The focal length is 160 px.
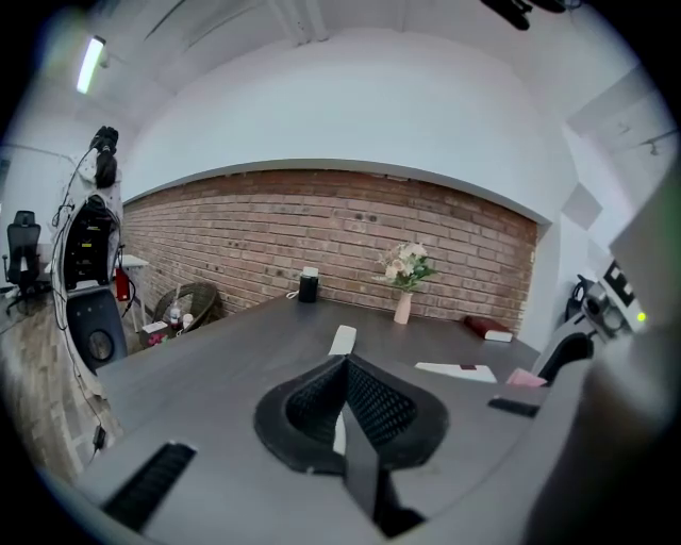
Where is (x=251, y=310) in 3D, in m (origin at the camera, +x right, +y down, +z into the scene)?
(-0.324, 0.129, 0.510)

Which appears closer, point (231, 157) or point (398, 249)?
point (398, 249)

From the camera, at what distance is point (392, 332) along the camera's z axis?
1.741ft

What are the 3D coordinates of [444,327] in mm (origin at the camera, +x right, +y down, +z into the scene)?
(453, 243, 636)

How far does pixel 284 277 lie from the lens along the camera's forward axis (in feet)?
2.794

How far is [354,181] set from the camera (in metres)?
0.763

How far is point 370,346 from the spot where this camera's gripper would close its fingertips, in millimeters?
350

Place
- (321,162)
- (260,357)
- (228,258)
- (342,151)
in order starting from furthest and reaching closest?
(228,258), (321,162), (342,151), (260,357)

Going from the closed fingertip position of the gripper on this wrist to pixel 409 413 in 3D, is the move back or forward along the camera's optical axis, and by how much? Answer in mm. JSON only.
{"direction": "back", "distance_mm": 56}

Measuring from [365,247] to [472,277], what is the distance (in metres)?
0.596

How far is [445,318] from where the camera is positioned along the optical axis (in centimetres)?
74.5

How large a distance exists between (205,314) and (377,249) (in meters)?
0.977

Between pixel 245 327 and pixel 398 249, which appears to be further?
pixel 398 249

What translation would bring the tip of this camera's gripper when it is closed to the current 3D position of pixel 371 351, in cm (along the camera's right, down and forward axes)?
(6.5, 15.2, 28.3)

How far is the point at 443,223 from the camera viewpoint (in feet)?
2.351

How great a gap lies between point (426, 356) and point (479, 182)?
0.776 metres

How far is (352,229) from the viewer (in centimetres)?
78.4

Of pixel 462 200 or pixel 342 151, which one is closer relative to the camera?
pixel 342 151

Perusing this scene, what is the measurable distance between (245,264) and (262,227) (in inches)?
9.88

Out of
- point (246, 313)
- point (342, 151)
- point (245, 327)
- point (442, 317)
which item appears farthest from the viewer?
point (442, 317)

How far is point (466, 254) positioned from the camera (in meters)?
0.709

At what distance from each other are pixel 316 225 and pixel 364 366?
79.8 cm

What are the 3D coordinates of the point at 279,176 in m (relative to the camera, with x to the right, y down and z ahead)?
(-0.381, -0.575, 0.819)

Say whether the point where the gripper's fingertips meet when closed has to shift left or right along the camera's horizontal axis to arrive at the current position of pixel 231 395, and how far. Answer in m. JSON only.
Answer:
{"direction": "left", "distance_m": 0.181}

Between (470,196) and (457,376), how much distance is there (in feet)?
2.949

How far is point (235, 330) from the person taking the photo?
363mm

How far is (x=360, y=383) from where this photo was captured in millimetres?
88
